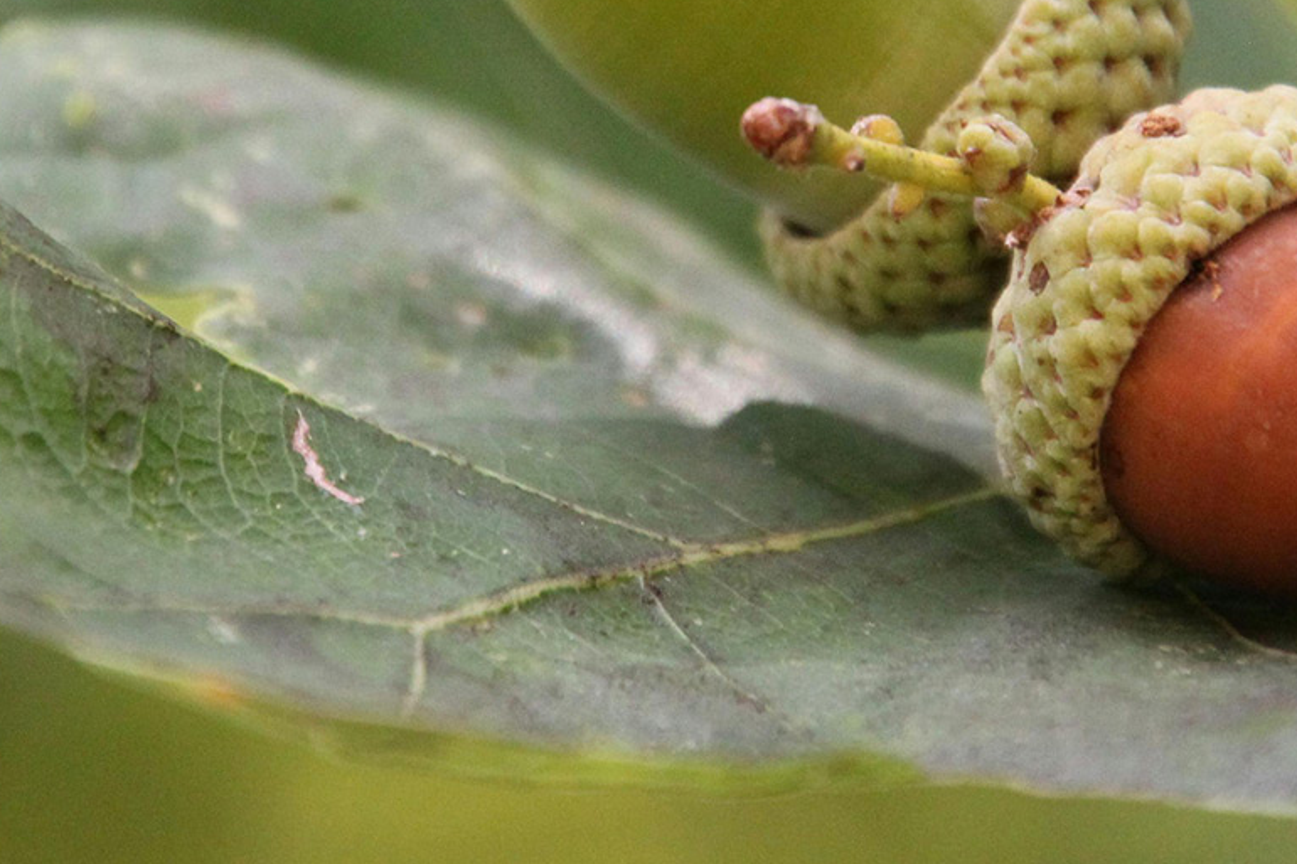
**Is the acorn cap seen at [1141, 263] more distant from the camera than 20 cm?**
No.

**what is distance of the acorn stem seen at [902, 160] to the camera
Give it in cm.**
About 11.6 cm.

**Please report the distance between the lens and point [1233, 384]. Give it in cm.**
About 11.5 cm.

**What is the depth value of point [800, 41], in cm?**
About 13.1 cm.

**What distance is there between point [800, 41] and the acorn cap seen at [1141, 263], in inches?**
About 0.8 in.

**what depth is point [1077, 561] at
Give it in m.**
About 0.126 m.

